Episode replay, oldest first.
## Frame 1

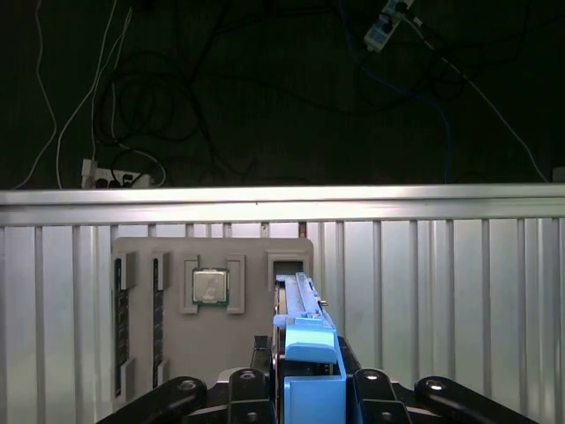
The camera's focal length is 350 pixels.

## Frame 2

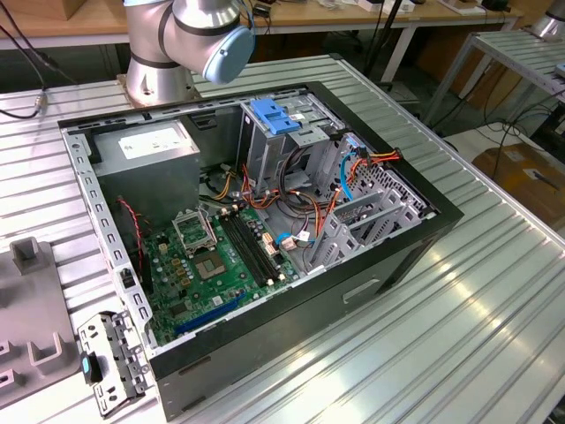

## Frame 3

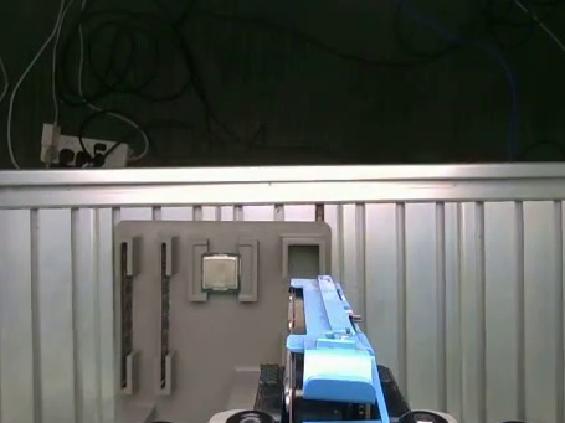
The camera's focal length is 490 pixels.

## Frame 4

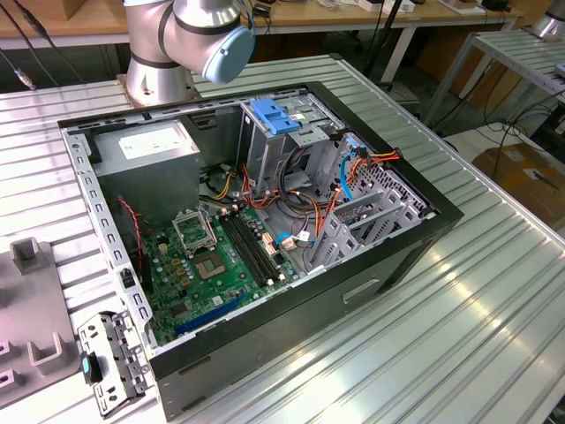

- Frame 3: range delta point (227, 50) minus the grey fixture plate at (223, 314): 82.6 centimetres
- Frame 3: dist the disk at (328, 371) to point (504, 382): 43.5 centimetres
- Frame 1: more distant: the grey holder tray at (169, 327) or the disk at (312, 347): the grey holder tray
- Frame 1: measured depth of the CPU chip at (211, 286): 34.8 centimetres
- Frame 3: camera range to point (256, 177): 48.2 centimetres
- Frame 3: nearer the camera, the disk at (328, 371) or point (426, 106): the disk at (328, 371)
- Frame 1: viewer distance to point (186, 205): 36.8 centimetres
